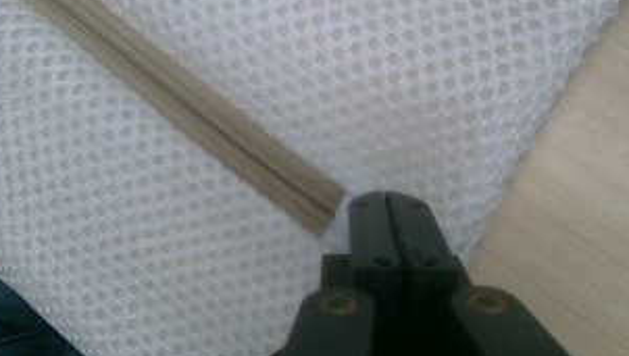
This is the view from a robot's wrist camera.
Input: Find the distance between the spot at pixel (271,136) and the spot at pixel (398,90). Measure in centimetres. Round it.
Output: Straight line: 3cm.
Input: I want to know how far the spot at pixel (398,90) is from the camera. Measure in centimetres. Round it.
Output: About 9cm from the camera.
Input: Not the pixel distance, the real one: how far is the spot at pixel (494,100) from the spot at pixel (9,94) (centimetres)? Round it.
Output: Roughly 11cm in a straight line.
